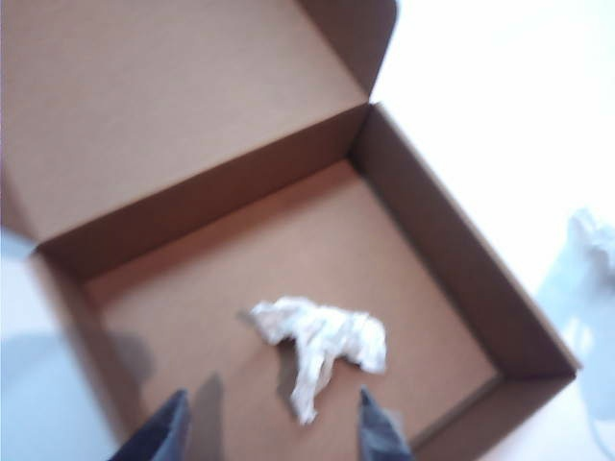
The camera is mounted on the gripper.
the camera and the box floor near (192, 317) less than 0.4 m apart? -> yes
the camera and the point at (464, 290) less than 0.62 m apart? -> yes
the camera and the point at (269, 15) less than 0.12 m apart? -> no
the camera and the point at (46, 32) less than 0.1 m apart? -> no
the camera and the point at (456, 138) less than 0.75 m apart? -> yes
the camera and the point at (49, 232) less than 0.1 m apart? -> no
